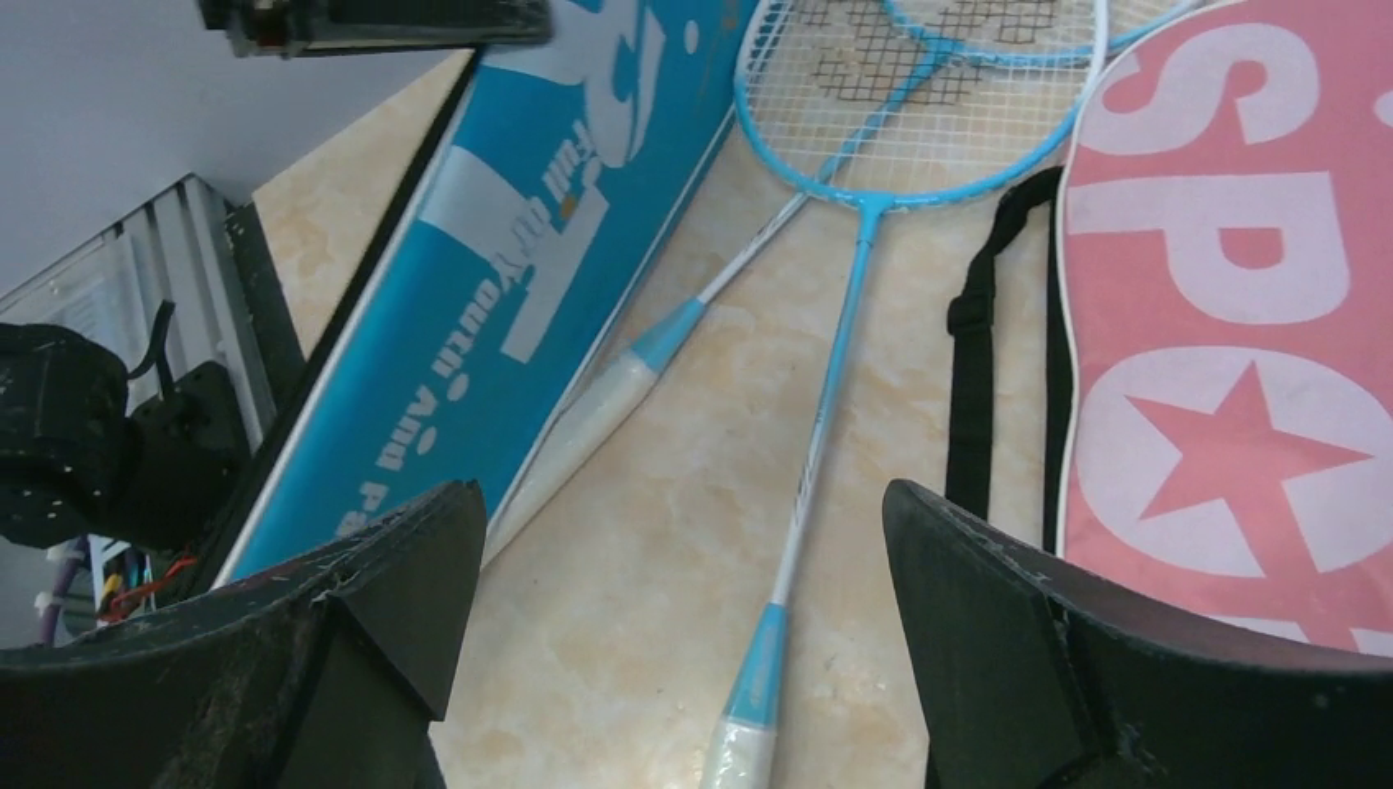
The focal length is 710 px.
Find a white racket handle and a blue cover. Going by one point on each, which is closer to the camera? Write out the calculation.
White racket handle: at (621, 387), depth ≈ 37.0 cm
Blue cover: at (592, 124), depth ≈ 29.2 cm
Compare the depths: 29.2 < 37.0
Answer: blue cover
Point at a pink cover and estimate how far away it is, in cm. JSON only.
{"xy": [1226, 217], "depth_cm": 30.2}
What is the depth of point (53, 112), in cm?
50.1
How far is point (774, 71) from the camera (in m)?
0.447
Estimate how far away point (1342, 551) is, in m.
0.241
